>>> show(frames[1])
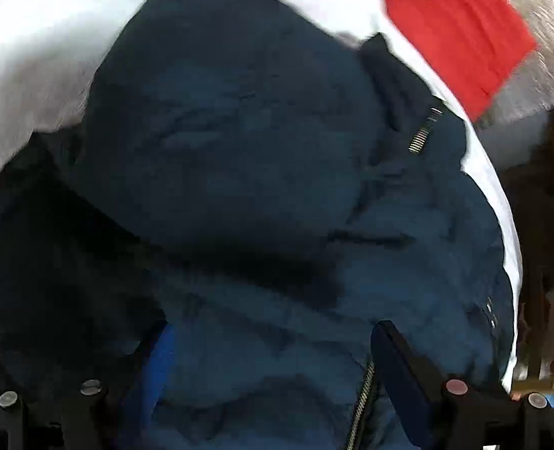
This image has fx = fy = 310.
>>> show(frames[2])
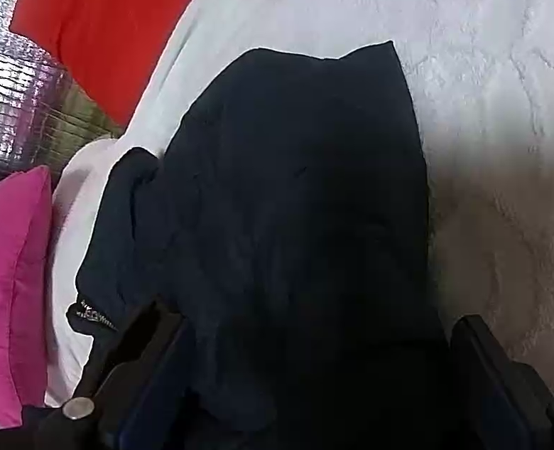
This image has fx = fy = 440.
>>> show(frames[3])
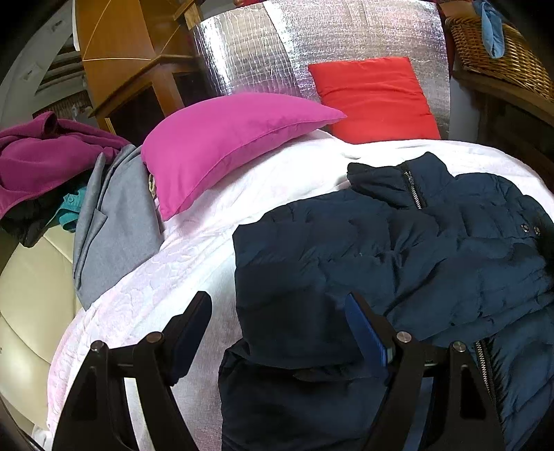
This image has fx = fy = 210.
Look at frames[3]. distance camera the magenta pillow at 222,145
303 mm
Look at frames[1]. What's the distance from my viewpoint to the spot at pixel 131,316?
116 mm
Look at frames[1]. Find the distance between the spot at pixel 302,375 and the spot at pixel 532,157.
1154 mm
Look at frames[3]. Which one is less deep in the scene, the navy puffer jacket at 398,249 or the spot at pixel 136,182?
the navy puffer jacket at 398,249
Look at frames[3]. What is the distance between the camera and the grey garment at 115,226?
361 mm
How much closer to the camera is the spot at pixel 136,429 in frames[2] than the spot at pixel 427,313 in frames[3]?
35 mm
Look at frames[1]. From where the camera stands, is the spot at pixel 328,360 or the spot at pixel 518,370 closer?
the spot at pixel 328,360
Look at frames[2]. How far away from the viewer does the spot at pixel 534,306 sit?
116 mm
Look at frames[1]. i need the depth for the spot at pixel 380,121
253 mm
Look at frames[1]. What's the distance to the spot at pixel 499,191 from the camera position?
594 mm
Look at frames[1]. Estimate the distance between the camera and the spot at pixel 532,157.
807 mm
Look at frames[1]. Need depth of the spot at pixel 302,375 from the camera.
158 mm
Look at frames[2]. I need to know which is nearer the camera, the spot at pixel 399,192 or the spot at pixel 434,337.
the spot at pixel 434,337
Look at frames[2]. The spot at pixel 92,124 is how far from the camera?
909 mm
